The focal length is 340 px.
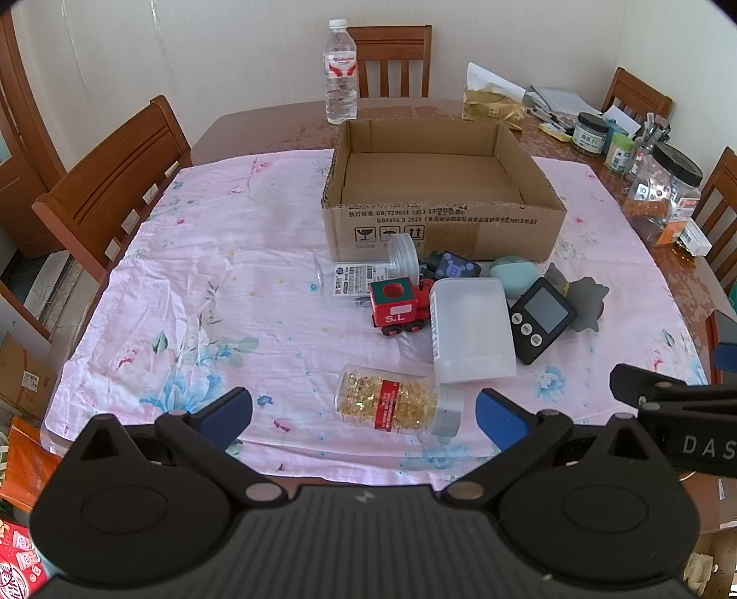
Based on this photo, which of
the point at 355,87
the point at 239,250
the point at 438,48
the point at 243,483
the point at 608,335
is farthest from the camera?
the point at 438,48

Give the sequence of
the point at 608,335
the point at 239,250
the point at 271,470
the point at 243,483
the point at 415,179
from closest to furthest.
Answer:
the point at 243,483 < the point at 271,470 < the point at 608,335 < the point at 239,250 < the point at 415,179

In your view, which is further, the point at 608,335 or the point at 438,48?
the point at 438,48

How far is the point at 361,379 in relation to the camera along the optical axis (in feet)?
0.807

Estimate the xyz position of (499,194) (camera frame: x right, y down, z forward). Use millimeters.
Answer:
(180, -154, 417)

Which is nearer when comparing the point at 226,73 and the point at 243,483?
the point at 243,483

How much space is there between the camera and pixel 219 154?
575 millimetres

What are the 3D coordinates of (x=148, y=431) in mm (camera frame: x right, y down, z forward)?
(-64, 36, 82)

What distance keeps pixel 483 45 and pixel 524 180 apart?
3.815ft

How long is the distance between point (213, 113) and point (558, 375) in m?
1.614

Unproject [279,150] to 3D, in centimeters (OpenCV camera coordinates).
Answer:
(-15.3, -28.5, 55.7)

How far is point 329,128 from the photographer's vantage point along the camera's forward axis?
1.977ft

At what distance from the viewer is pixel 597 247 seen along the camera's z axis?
0.379m

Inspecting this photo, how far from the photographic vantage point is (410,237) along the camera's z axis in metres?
0.301

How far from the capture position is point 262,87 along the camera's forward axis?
1.190 meters

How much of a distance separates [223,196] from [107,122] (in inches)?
59.23

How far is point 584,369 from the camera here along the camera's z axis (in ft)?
0.914

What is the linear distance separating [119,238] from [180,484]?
61.4 centimetres

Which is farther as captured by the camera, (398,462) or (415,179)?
(415,179)

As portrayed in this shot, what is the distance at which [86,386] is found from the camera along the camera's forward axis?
279mm

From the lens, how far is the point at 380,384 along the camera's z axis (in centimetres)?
23.8

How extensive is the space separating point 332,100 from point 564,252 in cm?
50.1

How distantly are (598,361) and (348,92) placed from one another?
23.90 inches
